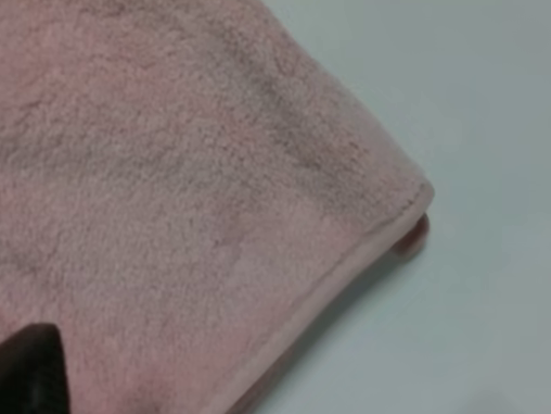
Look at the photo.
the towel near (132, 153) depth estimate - 19 cm
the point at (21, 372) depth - 10 cm
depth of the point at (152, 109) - 19 cm
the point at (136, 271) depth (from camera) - 19 cm
